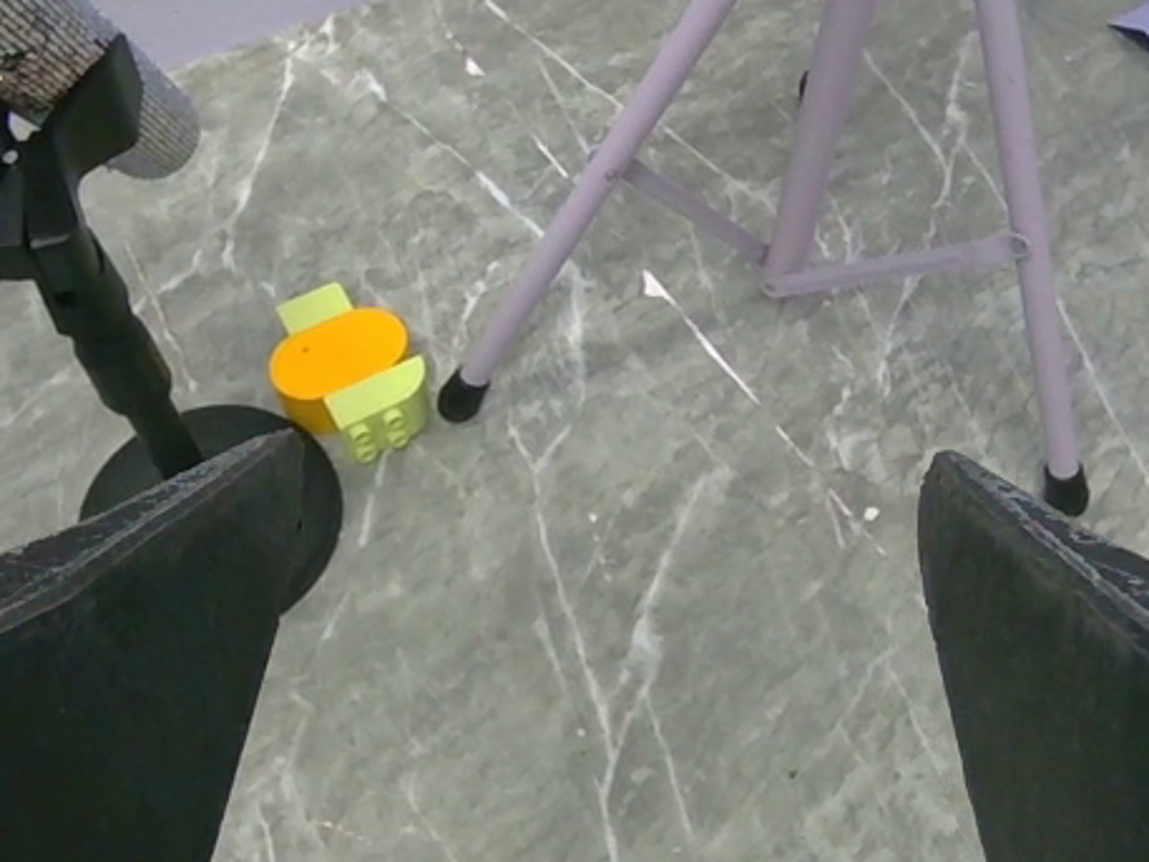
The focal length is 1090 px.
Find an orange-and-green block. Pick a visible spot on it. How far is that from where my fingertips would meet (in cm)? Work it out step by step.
Where the fingertips would meet: at (606, 466), depth ≈ 14.9 cm
Orange-and-green block: at (345, 375), depth ≈ 48.9 cm
Forward = object depth - fingertip depth = 48.9 - 14.9 = 34.0 cm
Right of the fingertips ≈ -13.1 cm
Down from the fingertips ≈ -0.1 cm
Distance = sqrt(forward^2 + right^2 + down^2) = sqrt(34.0^2 + (-13.1)^2 + (-0.1)^2) = 36.4 cm
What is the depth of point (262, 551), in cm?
13.5
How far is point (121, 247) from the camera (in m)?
0.564
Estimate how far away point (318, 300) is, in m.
0.512
